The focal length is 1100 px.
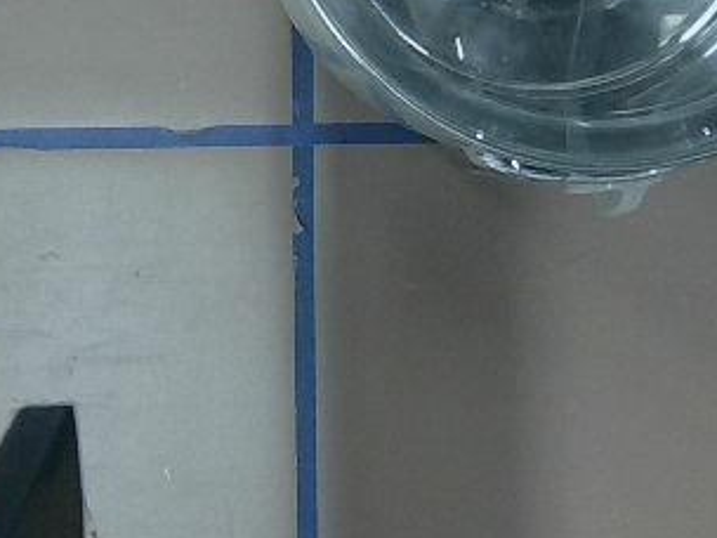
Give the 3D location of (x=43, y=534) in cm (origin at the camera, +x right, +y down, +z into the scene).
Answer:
(-3.6, 3.0, 12.9)

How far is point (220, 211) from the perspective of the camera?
514 millimetres

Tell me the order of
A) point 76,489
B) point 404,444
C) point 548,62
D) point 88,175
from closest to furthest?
1. point 76,489
2. point 548,62
3. point 88,175
4. point 404,444

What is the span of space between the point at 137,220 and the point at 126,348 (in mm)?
61

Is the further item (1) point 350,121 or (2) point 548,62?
(1) point 350,121

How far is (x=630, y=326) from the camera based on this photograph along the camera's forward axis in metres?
0.539

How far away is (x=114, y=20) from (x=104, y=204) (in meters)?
0.085

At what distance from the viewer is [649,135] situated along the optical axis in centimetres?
38.7

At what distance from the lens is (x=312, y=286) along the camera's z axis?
52.5cm

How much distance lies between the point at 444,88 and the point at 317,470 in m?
0.235

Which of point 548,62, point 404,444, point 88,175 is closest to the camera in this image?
point 548,62

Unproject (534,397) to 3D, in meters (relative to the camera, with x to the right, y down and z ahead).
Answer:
(0.085, 0.061, 0.543)

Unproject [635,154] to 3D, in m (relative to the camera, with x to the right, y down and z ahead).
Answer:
(0.096, -0.040, 0.384)

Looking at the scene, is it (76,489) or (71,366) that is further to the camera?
(71,366)

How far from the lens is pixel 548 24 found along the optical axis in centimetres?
44.4

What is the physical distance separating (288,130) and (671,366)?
0.217 metres

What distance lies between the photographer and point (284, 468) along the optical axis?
542 mm

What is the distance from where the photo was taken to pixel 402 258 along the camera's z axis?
0.525 meters

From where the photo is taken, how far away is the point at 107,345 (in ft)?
1.718

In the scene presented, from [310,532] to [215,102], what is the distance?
0.213m

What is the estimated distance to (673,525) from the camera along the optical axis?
0.562 meters

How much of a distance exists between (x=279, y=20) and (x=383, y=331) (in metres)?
0.155

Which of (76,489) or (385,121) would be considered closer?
(76,489)
